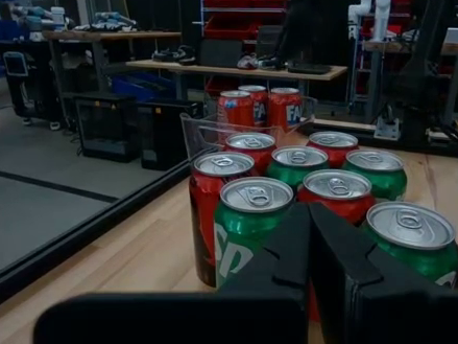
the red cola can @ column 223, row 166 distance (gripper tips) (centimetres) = 20.2
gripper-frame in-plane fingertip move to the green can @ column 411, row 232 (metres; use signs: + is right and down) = +0.075, +0.059
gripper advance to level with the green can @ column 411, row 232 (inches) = 3.4
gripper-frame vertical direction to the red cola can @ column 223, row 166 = down
